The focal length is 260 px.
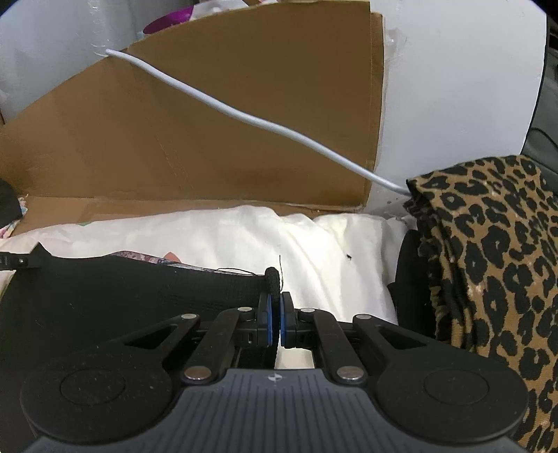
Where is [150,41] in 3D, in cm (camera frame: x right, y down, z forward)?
(-12.0, -18.4, 17.1)

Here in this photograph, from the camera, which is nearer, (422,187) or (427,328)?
(427,328)

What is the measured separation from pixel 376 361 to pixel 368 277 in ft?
0.477

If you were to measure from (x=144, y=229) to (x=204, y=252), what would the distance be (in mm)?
101

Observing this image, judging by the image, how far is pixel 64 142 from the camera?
309mm

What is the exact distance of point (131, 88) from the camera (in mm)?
223

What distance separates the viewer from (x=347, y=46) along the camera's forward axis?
0.155 meters

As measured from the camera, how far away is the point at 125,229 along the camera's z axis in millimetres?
292

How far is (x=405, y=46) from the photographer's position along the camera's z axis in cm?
15.7

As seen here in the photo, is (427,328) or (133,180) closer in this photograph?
(427,328)

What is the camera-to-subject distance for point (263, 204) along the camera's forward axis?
30.5 cm

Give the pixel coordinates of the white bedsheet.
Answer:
[314, 251]

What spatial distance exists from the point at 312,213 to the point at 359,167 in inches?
3.01

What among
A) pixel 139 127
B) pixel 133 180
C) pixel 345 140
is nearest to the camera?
pixel 345 140

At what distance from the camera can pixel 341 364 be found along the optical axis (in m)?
0.062

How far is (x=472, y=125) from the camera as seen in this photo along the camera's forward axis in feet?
0.636

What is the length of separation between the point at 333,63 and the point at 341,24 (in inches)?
1.40

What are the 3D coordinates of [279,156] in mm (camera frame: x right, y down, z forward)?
(3, -81, 255)
